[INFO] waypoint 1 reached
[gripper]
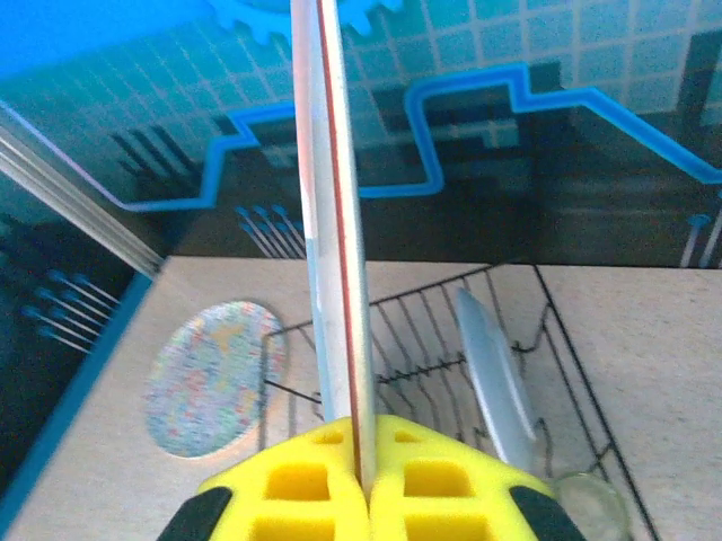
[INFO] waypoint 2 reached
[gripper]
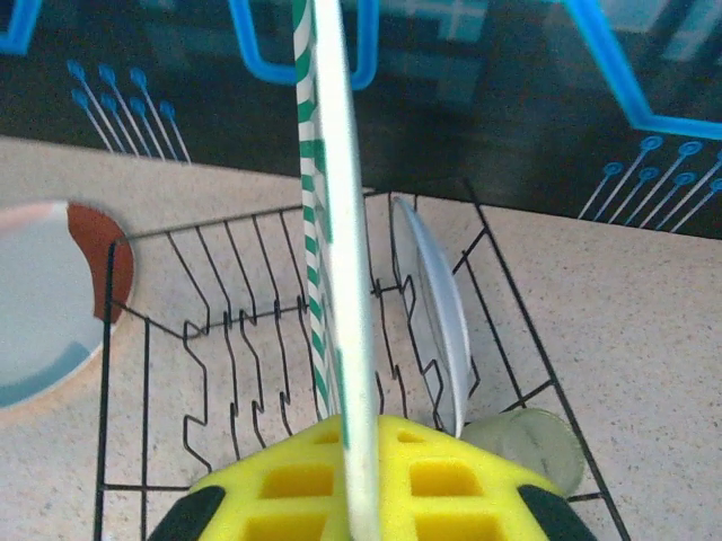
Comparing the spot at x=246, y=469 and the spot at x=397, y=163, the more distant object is the spot at x=397, y=163.
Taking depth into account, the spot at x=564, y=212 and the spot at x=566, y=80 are 18.4 cm apart.
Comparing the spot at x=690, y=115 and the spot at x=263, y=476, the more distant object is the spot at x=690, y=115.
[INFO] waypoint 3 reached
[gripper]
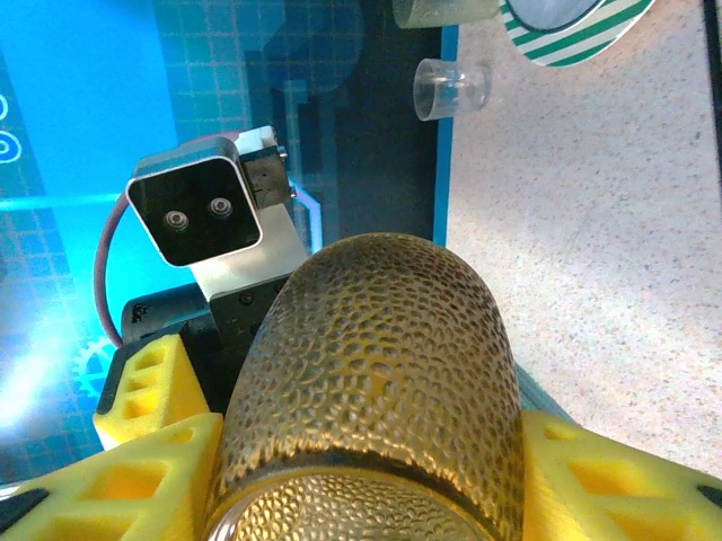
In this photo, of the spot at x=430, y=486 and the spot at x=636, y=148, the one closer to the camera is the spot at x=430, y=486.
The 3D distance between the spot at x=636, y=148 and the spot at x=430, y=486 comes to 37.8 cm.
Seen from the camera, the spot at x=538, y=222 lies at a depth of 49.1 cm.
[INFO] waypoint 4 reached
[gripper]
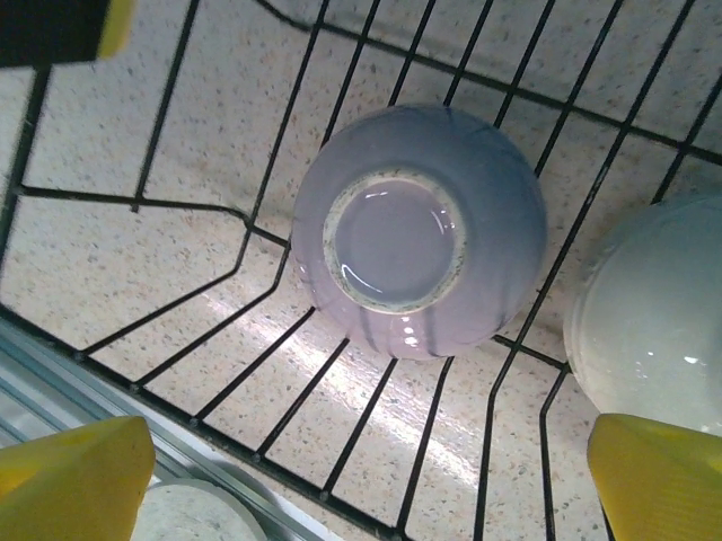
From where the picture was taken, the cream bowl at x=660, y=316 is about 13.7 cm away.
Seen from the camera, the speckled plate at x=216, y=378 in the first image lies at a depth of 68.0 cm.
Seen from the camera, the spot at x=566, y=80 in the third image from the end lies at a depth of 39.2 cm.
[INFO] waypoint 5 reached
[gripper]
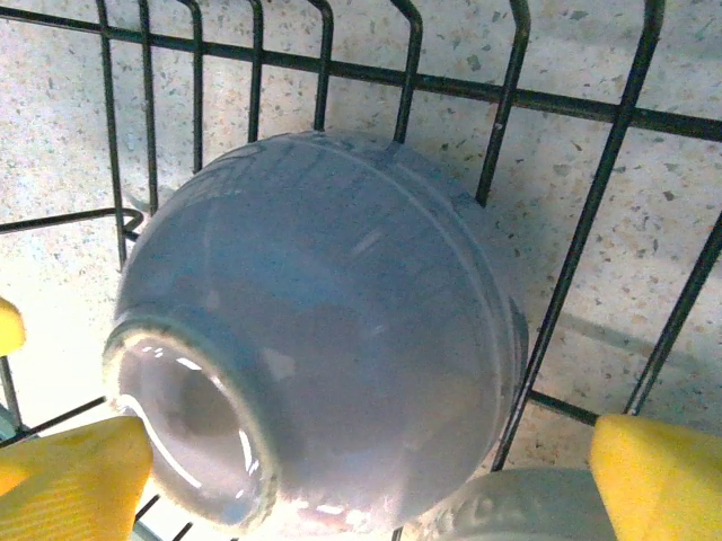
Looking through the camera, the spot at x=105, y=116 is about 21.5 cm away.
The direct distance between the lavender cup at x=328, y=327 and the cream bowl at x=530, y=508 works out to 7.7 cm.
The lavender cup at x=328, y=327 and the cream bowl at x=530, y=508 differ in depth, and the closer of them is the lavender cup.
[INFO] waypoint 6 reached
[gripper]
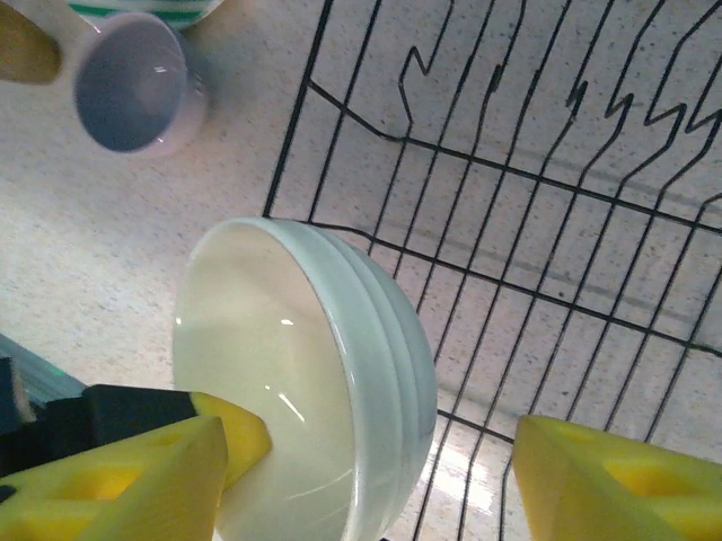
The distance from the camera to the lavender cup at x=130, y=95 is 40.1 cm.
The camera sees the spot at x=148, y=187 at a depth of 42.9 cm.
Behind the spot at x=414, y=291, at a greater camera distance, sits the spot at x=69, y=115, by 9.0 cm.
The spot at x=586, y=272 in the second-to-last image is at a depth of 13.0 cm.
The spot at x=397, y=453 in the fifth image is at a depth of 8.9 cm.
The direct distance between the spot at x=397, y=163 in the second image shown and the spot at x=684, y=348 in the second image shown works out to 36.6 cm.
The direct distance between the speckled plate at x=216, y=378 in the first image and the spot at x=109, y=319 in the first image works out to 35.2 cm.
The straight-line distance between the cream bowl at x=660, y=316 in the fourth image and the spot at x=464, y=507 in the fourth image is 16.9 cm.
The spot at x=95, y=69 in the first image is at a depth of 52.2 cm.
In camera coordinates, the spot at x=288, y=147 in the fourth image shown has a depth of 25.3 cm.
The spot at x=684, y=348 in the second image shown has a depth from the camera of 45.8 cm.
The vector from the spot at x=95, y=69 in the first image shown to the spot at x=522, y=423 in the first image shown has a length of 60.5 cm.
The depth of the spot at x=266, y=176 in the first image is 60.4 cm.
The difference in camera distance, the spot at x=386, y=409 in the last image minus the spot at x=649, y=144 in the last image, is -19.5 cm.
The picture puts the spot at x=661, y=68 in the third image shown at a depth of 32.4 cm.
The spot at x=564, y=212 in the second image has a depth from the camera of 53.5 cm.
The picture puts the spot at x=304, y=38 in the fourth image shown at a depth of 24.4 cm.
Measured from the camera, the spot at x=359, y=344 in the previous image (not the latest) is 8.4 cm away.
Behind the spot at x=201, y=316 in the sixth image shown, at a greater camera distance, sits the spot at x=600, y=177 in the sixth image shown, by 13.2 cm.
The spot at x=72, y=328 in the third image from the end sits 30.6 cm from the camera.
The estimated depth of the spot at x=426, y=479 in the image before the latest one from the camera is 9.6 cm.
